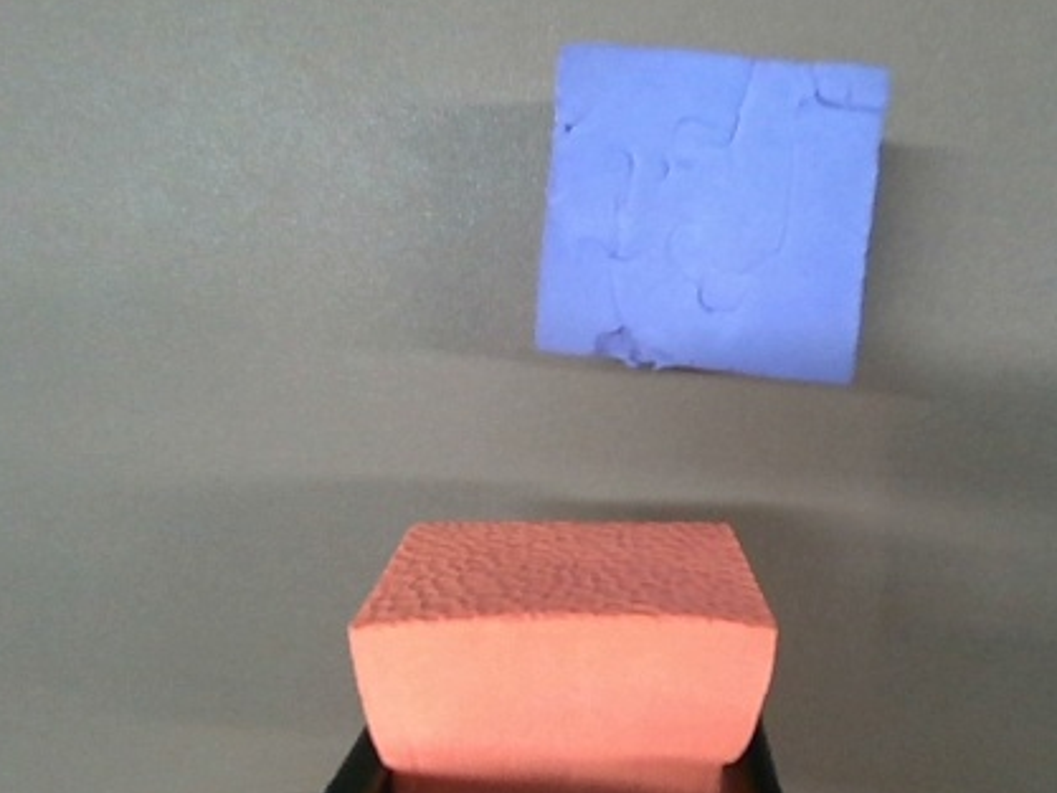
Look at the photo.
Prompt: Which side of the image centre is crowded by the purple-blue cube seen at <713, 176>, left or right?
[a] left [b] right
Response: [b]

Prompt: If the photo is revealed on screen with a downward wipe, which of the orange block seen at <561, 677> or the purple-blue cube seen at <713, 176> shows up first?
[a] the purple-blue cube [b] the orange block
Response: [a]

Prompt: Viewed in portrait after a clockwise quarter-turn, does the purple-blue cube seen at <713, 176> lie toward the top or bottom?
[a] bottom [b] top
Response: [a]

